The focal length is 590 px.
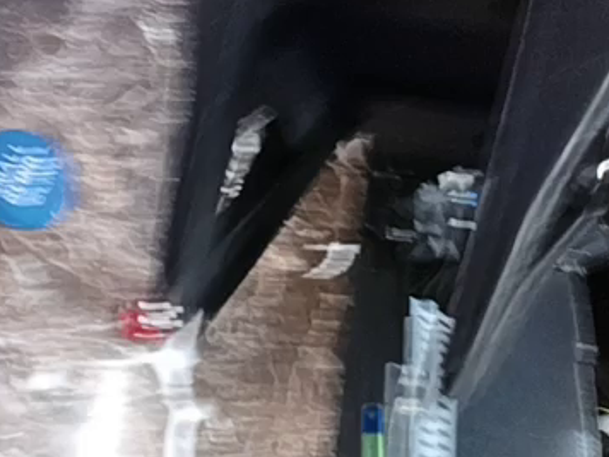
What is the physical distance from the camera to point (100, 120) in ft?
0.98

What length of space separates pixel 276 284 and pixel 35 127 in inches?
6.64

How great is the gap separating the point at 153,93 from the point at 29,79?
8.2cm

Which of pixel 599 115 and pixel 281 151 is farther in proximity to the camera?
pixel 281 151

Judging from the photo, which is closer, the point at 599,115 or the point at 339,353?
the point at 599,115

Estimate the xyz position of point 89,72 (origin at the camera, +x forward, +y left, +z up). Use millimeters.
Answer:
(303, 119, 85)

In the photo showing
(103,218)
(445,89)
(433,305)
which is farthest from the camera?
(433,305)

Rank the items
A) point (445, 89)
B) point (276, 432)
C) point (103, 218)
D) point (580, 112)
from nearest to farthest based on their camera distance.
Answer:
point (580, 112) < point (445, 89) < point (103, 218) < point (276, 432)

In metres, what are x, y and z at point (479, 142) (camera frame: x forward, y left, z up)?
(0.148, -0.046, 0.023)

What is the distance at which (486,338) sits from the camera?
3.51 inches

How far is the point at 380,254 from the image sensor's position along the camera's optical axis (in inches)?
18.05

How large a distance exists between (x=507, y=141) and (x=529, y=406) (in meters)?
0.57

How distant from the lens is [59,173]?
265 millimetres

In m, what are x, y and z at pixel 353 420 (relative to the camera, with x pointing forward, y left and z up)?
(0.359, -0.030, -0.121)

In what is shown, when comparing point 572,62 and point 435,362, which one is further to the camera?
point 435,362

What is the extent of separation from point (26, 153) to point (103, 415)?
0.12 metres

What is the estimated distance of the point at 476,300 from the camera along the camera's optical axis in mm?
89

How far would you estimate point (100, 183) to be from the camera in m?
0.28

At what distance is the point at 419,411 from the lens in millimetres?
415

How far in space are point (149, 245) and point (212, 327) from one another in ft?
0.18

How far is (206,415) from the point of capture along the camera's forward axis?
0.28m

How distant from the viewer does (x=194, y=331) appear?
294 millimetres

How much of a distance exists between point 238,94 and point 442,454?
376 millimetres
